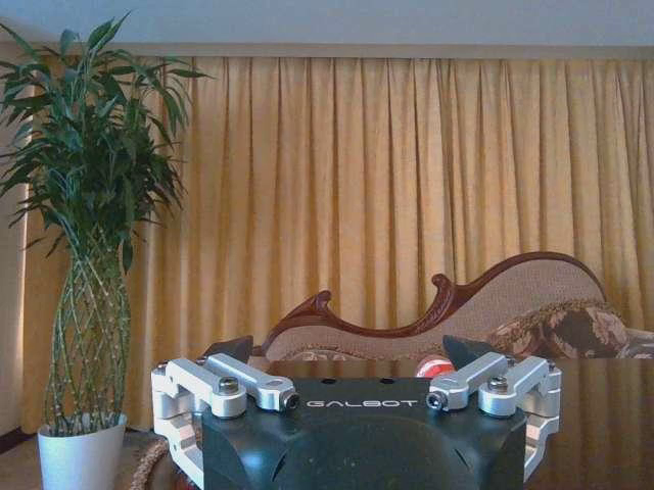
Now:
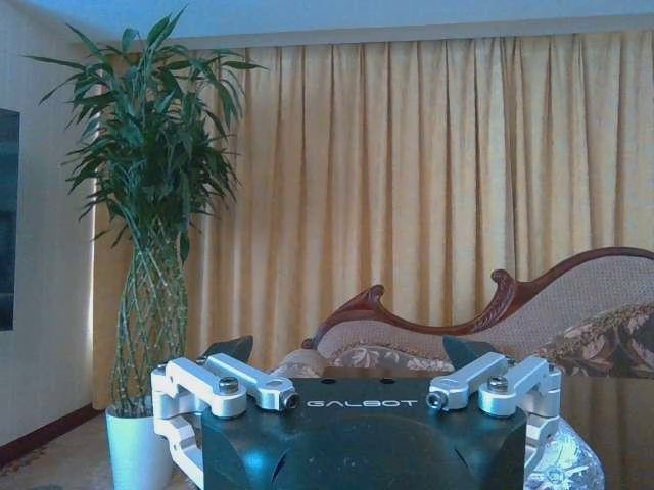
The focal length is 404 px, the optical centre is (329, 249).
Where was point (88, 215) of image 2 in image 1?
[19, 223]
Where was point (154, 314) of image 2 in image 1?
[94, 326]
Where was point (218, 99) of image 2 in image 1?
[163, 106]
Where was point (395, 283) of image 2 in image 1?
[343, 289]
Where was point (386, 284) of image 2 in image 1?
[334, 290]
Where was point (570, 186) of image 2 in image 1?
[501, 197]
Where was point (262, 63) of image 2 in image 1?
[209, 73]
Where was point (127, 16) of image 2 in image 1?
[65, 18]
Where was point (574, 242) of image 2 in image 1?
[505, 248]
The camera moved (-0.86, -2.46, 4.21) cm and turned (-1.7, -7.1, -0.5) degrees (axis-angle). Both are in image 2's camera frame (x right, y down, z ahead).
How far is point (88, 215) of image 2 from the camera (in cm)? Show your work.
Same point in image 1: (19, 223)
Lens distortion: small
Without the rotation = (19, 223) rotated by (1.7, 7.1, 0.5) degrees = (92, 211)
Disparity in x = 92 - 88 = 4 px, too small to triangulate
Depth by eye ≈ 243.8 cm
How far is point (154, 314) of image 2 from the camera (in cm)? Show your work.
Same point in image 1: (94, 326)
Lens distortion: small
Without the rotation = (94, 326) rotated by (1.7, 7.1, 0.5) degrees = (157, 308)
Disparity in y = 308 - 314 = -6 px, too small to triangulate
Depth by eye ≈ 193.3 cm
